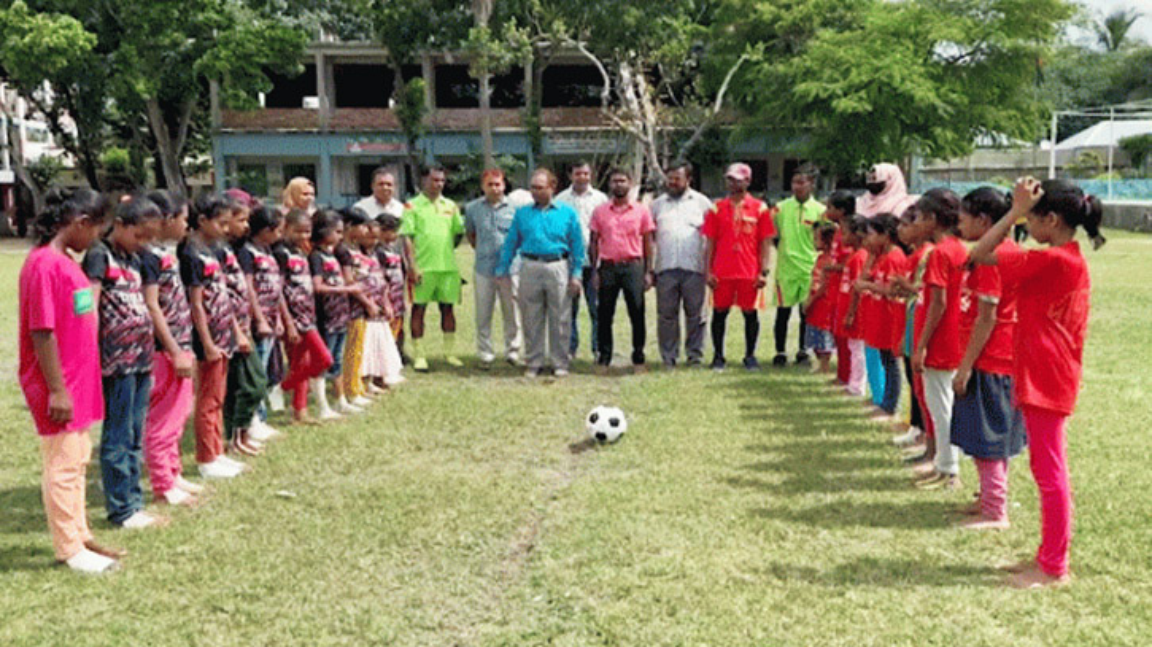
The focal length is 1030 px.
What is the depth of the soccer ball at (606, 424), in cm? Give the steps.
Edges: (585, 425), (627, 425)
Real size ≈ 26.7 cm
Size in the image = 627 − 585 = 42 px
Depth = focal length × real size ÷ size in the image = 1030 × 26.7 ÷ 42 = 654.8 cm
